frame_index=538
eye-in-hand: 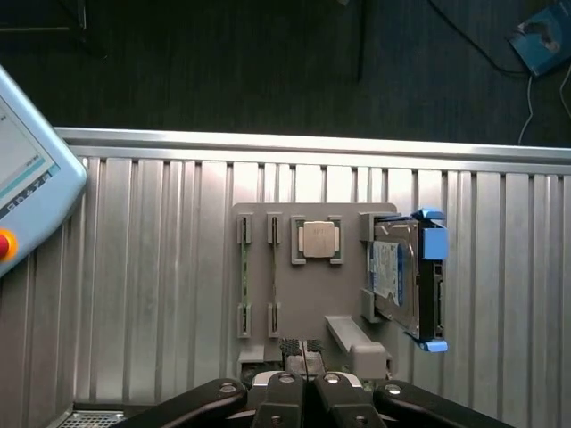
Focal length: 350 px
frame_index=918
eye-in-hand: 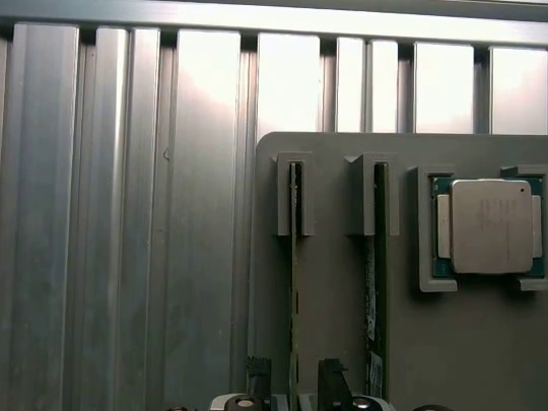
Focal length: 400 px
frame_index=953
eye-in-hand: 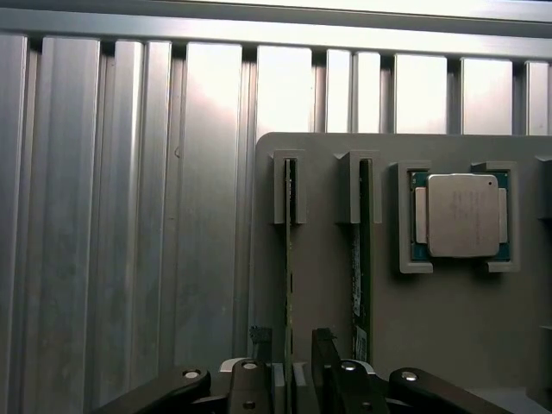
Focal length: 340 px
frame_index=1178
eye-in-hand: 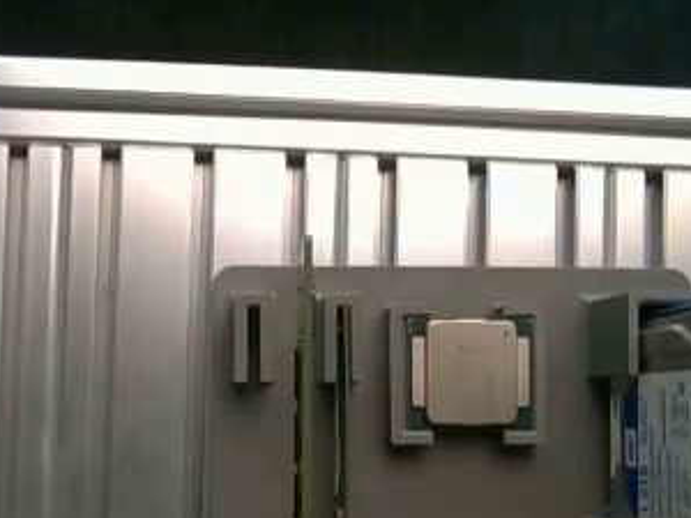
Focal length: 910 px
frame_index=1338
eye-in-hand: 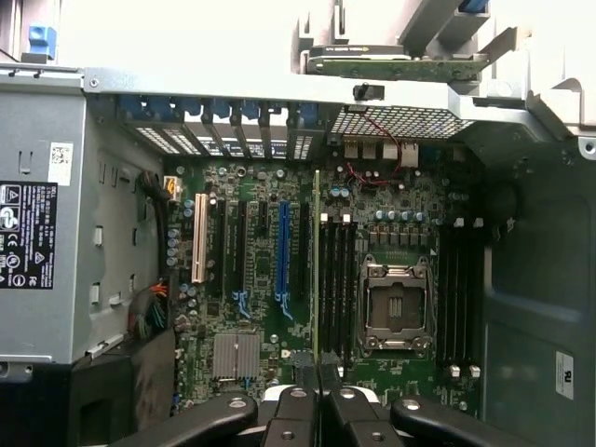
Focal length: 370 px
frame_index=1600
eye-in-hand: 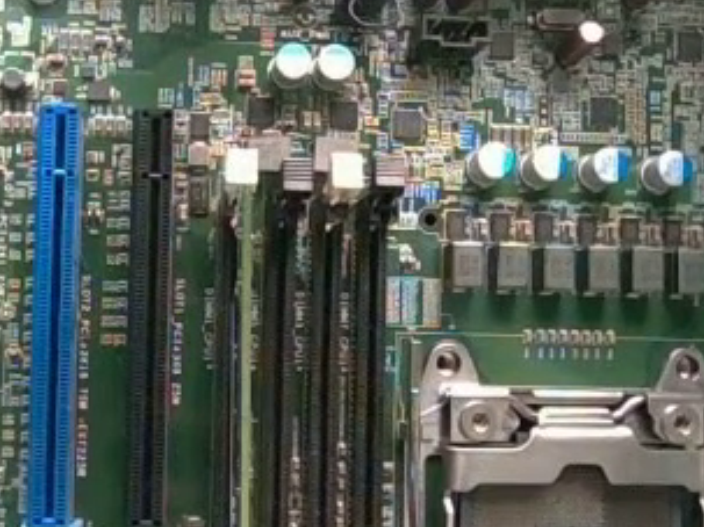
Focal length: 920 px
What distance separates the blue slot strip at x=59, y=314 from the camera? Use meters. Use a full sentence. Seen from the camera, the blue slot strip at x=59, y=314 lies at a depth of 0.190 m.
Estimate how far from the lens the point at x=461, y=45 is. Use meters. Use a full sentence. In camera coordinates, the point at x=461, y=45 has a depth of 0.211 m.
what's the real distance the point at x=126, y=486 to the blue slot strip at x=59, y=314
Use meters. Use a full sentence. The point at x=126, y=486 and the blue slot strip at x=59, y=314 sit about 0.041 m from each other.
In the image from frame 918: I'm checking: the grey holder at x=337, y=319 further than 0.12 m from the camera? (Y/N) Y.
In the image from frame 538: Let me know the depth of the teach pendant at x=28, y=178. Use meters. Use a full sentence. The teach pendant at x=28, y=178 has a depth from the camera of 0.397 m.
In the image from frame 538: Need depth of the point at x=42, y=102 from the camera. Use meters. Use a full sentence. The distance from the camera to the point at x=42, y=102 comes out to 1.252 m.
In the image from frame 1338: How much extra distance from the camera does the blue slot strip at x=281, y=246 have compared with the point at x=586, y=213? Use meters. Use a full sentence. Behind the point at x=586, y=213, at a greater camera distance, sits the blue slot strip at x=281, y=246, by 0.112 m.
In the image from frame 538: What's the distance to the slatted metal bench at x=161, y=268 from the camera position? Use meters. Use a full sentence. The slatted metal bench at x=161, y=268 lies at roughly 0.437 m from the camera.
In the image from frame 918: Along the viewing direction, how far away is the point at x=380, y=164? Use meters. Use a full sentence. The point at x=380, y=164 appears at a camera distance of 0.168 m.
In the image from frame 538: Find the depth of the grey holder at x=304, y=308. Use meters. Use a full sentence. The grey holder at x=304, y=308 sits 0.435 m from the camera.
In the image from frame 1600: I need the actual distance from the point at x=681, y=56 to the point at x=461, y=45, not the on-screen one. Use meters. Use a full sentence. The distance separating the point at x=681, y=56 and the point at x=461, y=45 is roughly 0.058 m.
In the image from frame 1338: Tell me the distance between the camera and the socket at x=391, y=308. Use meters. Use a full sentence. As far as I can tell, the socket at x=391, y=308 is 0.372 m from the camera.
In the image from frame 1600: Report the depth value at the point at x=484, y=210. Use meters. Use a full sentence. In camera coordinates, the point at x=484, y=210 has a depth of 0.219 m.
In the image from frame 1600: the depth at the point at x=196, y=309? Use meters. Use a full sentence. The point at x=196, y=309 appears at a camera distance of 0.203 m.
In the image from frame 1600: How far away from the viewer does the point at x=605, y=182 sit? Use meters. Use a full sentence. The z-distance from the camera to the point at x=605, y=182 is 0.218 m.
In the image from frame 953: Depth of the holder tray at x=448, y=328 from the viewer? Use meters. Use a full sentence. From where the picture was taken, the holder tray at x=448, y=328 is about 0.184 m away.
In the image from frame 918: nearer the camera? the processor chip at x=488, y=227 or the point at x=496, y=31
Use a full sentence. In the comparison between the processor chip at x=488, y=227 and the point at x=496, y=31, the closer to the camera is the processor chip at x=488, y=227.
